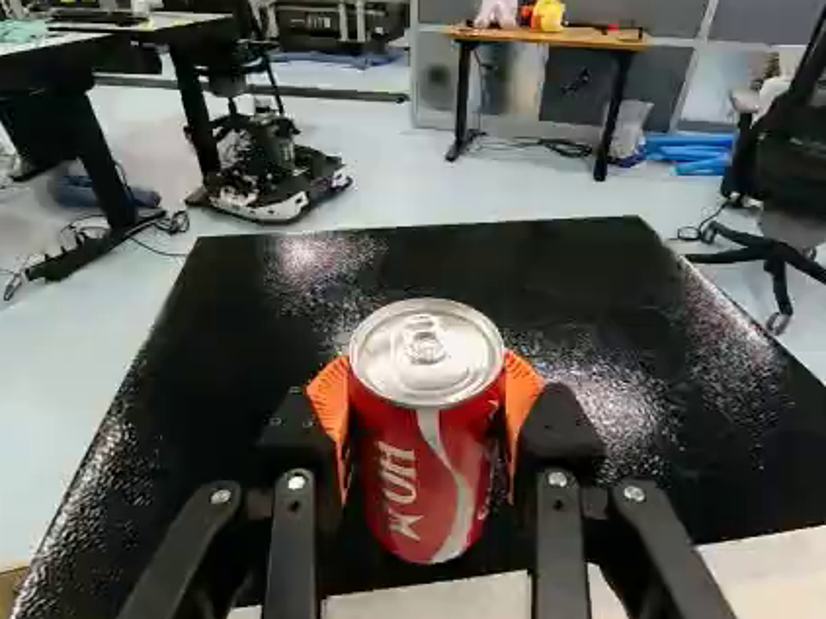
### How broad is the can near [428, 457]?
About 4.6 centimeters.

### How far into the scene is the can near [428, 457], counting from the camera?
About 16.0 centimeters.

